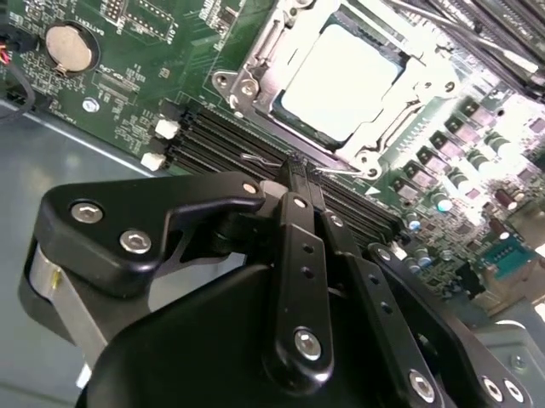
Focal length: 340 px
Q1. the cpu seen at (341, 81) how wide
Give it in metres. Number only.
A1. 0.041

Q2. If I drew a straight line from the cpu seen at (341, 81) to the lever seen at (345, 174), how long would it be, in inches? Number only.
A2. 2.1

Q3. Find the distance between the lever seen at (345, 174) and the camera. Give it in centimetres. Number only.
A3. 19.0

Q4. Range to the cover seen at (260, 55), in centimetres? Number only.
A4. 15.1

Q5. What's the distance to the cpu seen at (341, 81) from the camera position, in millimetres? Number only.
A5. 154

